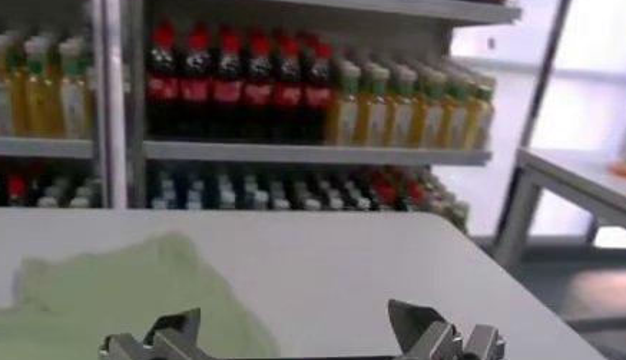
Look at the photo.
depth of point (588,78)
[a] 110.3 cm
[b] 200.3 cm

[b]

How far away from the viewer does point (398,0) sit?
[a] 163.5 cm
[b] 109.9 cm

[b]

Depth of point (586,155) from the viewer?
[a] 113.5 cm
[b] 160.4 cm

[a]

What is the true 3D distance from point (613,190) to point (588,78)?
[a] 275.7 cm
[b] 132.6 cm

[b]

